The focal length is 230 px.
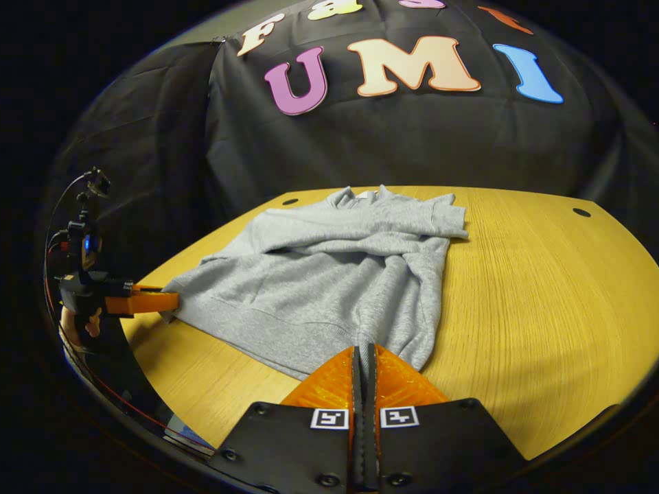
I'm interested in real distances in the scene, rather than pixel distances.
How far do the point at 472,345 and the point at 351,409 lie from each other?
0.430ft

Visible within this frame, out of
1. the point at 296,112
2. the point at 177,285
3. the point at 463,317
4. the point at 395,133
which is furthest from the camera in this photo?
the point at 296,112

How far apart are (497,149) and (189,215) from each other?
1202 millimetres

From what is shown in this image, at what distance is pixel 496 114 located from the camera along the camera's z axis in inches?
13.07

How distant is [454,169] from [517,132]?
237mm

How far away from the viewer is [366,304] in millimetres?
181

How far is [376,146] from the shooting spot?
57.3 cm

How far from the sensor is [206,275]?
285 mm

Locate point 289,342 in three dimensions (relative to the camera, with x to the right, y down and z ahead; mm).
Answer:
(-39, 96, 178)

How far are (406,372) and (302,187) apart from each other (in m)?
0.782

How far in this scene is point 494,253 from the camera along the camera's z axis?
23.2 centimetres

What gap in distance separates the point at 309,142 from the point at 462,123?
1.585 feet

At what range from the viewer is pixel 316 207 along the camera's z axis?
0.494 metres

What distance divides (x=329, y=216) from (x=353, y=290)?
0.226m

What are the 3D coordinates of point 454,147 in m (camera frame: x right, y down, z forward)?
(0.320, -0.310, 0.456)

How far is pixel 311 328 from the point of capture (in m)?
0.184

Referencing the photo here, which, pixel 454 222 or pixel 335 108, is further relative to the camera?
pixel 335 108

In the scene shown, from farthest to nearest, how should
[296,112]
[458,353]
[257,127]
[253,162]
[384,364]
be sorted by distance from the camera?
[253,162], [257,127], [296,112], [458,353], [384,364]

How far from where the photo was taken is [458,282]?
0.208m

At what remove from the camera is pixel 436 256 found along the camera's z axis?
0.232 meters

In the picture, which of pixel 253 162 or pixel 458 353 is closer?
pixel 458 353

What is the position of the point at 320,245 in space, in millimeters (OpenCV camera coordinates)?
(-13, -3, 303)

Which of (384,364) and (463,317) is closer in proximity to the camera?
(384,364)
